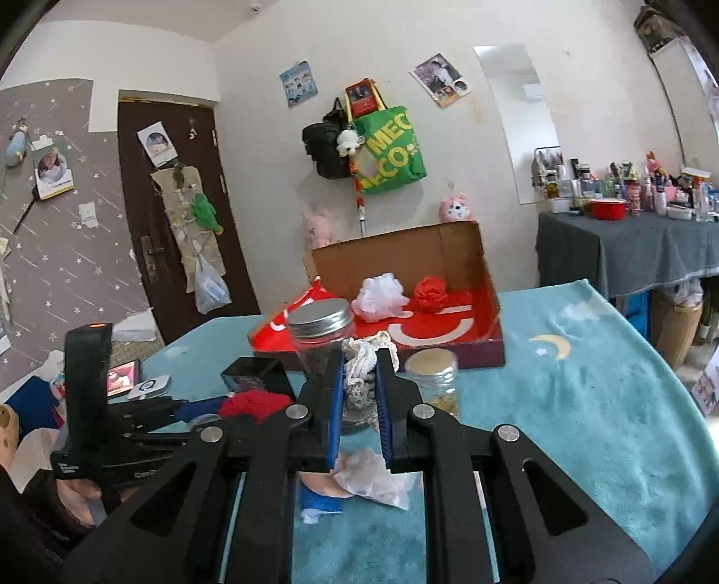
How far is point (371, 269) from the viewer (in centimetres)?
57.7

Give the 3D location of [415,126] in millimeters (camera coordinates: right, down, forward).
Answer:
(295, -812, 1212)

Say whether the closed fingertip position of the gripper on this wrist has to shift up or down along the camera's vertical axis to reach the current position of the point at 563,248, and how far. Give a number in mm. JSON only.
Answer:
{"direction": "up", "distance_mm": 182}

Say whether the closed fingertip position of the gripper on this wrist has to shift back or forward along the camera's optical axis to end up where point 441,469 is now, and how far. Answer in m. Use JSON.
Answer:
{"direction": "back", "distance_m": 0.079}

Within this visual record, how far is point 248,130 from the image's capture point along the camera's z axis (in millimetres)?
1537

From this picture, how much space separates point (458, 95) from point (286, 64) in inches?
42.31

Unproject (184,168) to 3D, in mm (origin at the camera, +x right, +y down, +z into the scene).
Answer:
(-1077, -736, 1369)

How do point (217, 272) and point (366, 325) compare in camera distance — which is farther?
point (217, 272)

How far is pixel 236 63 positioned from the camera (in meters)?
1.386

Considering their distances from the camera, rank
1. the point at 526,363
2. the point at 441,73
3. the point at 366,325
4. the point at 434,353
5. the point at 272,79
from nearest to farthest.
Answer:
the point at 434,353 → the point at 526,363 → the point at 366,325 → the point at 441,73 → the point at 272,79

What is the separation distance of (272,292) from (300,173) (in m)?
0.832

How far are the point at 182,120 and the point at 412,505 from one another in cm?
210.6

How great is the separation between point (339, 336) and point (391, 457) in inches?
6.52

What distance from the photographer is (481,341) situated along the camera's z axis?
27.1 centimetres

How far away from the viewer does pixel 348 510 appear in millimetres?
160

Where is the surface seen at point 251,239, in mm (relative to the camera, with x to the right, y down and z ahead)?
(-724, -325, 1800)

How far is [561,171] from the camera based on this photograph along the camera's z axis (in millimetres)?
1012

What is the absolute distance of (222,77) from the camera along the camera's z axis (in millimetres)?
1459

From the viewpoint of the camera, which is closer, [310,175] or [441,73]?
[441,73]

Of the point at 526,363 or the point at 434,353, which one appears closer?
the point at 434,353

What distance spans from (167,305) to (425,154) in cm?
156.3

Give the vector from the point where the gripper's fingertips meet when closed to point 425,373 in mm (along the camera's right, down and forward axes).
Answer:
(49, 27, 64)

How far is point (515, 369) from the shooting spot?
268 millimetres

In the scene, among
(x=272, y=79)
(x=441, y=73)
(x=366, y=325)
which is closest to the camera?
(x=366, y=325)

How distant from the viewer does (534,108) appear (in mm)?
951

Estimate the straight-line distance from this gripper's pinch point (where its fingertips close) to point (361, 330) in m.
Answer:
0.342

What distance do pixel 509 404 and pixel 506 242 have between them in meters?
1.234
